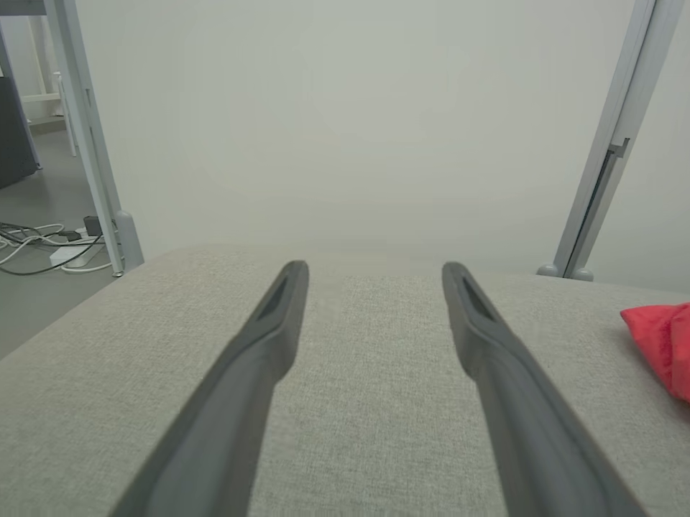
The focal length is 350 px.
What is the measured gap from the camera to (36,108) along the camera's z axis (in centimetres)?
289.2

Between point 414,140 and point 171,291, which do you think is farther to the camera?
point 414,140

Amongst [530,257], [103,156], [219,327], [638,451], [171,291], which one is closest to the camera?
[638,451]

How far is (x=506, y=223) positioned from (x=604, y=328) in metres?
0.39

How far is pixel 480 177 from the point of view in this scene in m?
0.64

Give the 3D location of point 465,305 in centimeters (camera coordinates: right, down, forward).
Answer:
(3.0, 1.2, 8.4)

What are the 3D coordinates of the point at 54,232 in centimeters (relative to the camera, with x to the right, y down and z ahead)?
(-101.8, -9.3, 132.1)

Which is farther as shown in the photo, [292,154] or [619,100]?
[292,154]

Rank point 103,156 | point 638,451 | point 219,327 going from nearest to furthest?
point 638,451 < point 219,327 < point 103,156

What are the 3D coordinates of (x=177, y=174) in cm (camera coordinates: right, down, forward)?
(-36.1, -18.2, 79.9)

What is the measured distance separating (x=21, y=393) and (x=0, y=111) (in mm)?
1932

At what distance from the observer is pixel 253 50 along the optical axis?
0.64 meters

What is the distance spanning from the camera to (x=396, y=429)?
0.23m

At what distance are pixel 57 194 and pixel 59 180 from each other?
243 millimetres

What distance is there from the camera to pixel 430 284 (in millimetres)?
387

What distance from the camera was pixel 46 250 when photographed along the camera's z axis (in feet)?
4.22

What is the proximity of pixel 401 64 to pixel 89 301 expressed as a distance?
55.6 cm

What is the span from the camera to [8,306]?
40.94 inches

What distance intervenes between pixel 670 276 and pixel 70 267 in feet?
5.35

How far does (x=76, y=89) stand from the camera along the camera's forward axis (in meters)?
0.78

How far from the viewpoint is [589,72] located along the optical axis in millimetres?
512

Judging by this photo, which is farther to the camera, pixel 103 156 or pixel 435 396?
pixel 103 156

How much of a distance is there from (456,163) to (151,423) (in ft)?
1.93
